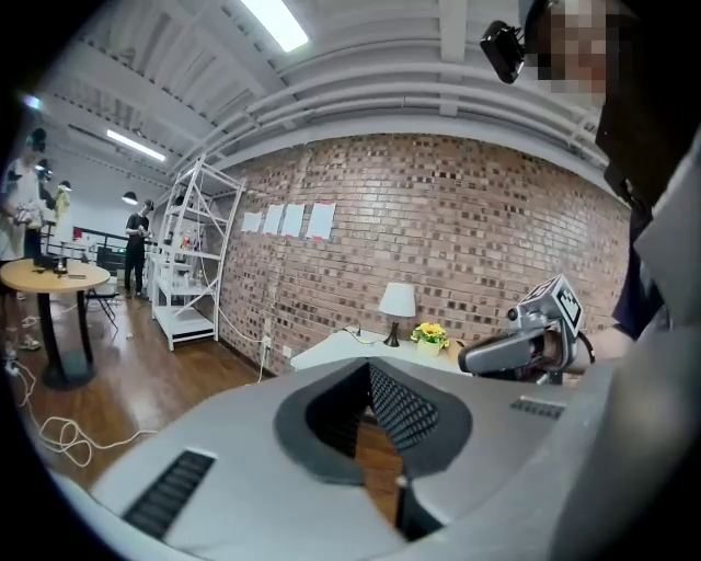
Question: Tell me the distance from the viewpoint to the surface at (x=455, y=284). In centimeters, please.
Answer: 95.8 centimetres.

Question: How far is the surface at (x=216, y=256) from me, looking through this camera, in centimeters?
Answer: I'd estimate 149.8 centimetres.

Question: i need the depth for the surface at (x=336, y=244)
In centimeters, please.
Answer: That's 119.7 centimetres.

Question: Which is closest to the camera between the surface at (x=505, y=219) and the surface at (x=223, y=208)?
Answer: It looks like the surface at (x=505, y=219) is nearer.

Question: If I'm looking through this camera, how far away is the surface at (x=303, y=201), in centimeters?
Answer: Approximately 131.8 centimetres.

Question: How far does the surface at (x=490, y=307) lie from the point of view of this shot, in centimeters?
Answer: Its depth is about 88.2 centimetres.

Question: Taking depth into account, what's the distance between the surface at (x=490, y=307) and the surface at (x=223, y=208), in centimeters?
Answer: Estimated: 296.8 centimetres.

